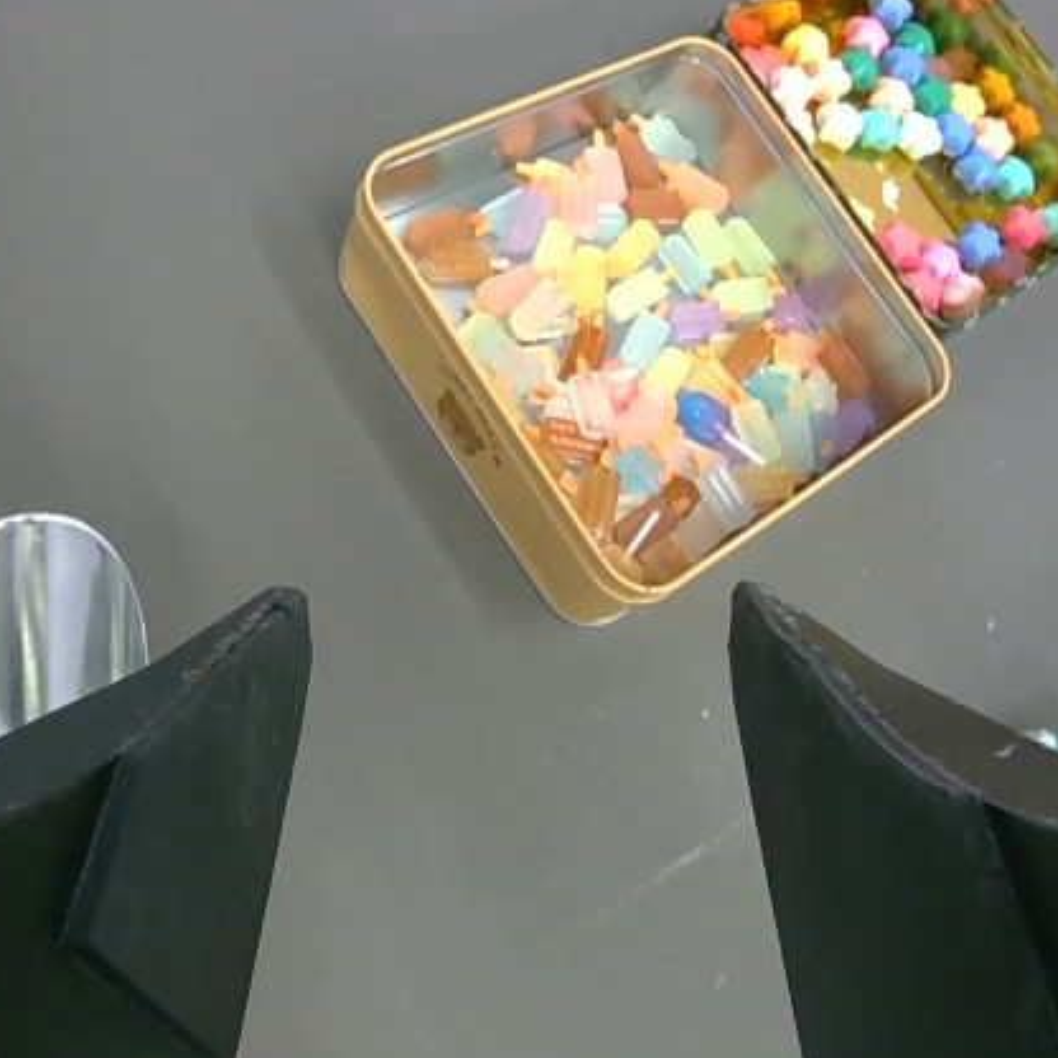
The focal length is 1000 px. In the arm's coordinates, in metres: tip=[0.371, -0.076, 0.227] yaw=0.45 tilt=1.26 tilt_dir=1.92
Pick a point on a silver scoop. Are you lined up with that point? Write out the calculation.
Silver scoop: at (34, 621)
Where the gripper would land, going straight down: (346, 758)
Error right in the picture ≈ -0.094 m
Error up in the picture ≈ 0.026 m
Picture right, in the arm's axes = (cos(yaw), sin(yaw)) = (cos(0.45), sin(0.45)) = (0.900, 0.435)
Picture up, in the arm's axes = (-sin(yaw), cos(yaw)) = (-0.435, 0.900)
Move = error right * picture right + error up * picture up = -0.094 * (0.900, 0.435) + 0.026 * (-0.435, 0.900) = (-0.096, -0.017) m
Target = tip + move = (0.371, -0.076) + (-0.096, -0.017) = (0.275, -0.093) m
Distance to move = sqrt((-0.096)^2 + (-0.017)^2) = 0.097 m
Lined up (within 0.02 m)? 0.097 >= 0.02, so no
